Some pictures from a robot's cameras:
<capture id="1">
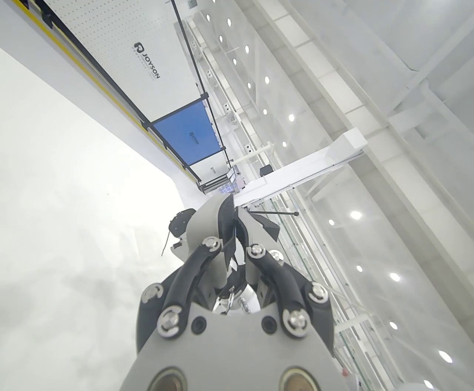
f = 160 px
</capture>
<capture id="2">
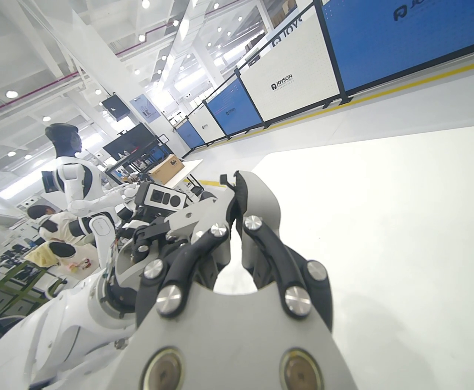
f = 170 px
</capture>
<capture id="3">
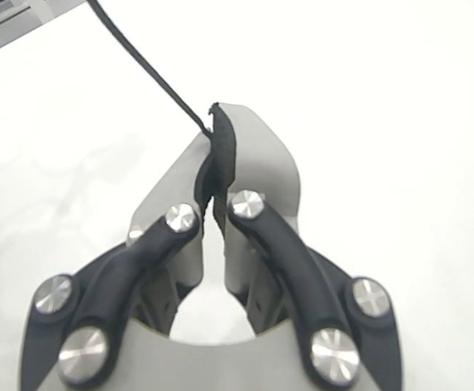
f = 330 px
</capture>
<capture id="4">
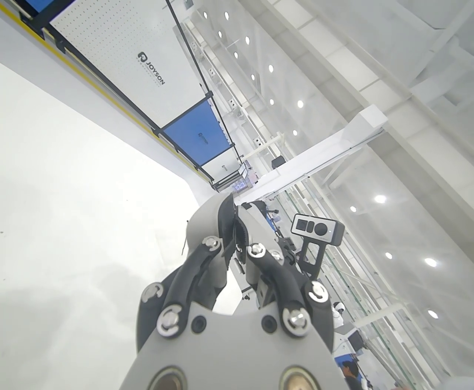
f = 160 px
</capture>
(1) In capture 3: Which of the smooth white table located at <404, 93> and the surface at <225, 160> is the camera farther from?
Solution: the smooth white table located at <404, 93>
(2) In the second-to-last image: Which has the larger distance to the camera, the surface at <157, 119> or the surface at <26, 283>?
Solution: the surface at <157, 119>
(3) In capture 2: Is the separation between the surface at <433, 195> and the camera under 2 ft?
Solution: yes
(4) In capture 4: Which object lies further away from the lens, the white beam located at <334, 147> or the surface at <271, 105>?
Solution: the surface at <271, 105>
